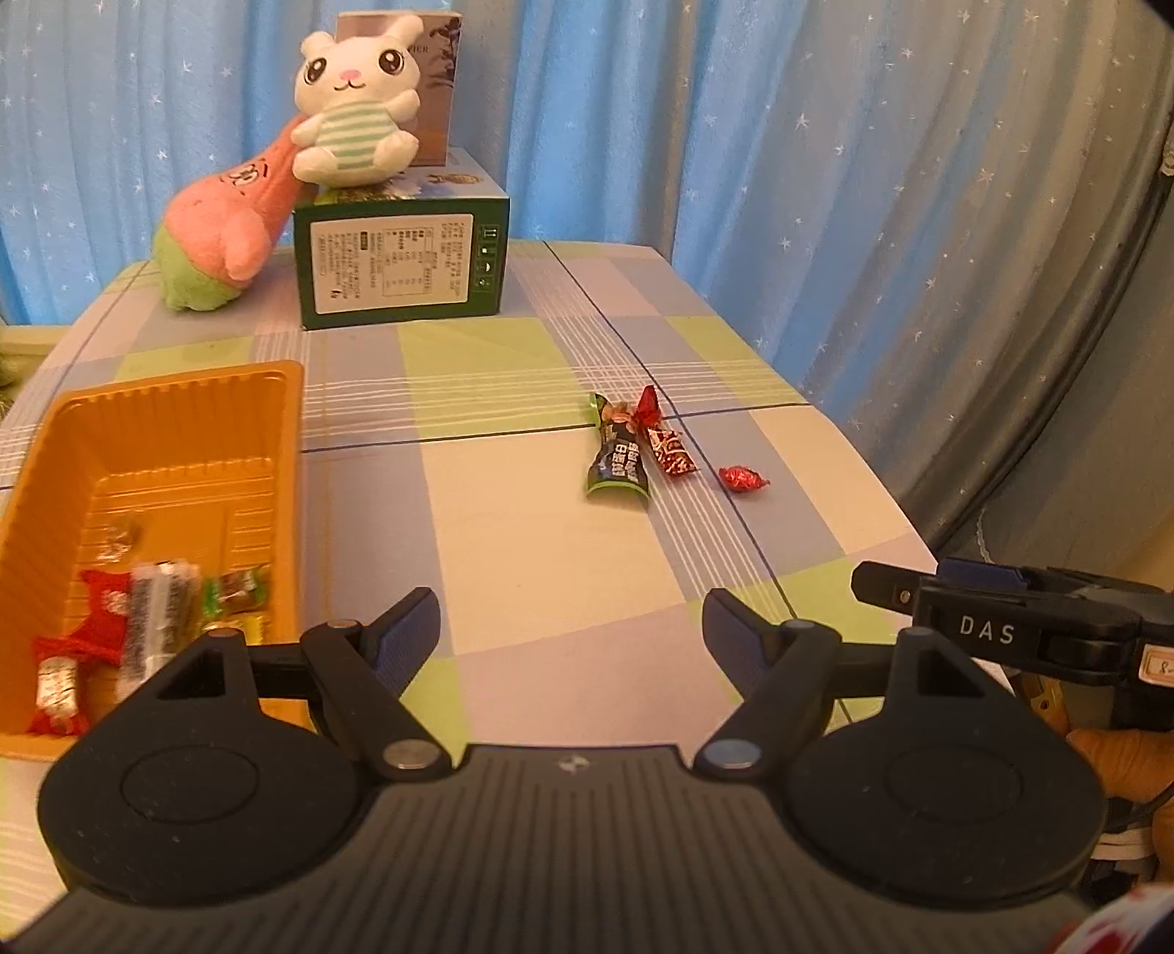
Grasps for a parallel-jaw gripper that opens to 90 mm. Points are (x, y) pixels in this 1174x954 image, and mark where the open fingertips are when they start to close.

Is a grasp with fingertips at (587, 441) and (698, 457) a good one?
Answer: Yes

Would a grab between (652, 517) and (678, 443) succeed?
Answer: Yes

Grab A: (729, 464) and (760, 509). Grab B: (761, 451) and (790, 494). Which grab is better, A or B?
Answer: A

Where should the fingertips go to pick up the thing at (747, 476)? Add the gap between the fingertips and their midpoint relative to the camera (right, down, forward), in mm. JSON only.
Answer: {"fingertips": [[738, 463], [739, 516]], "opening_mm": 59, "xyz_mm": [130, 19, 413]}

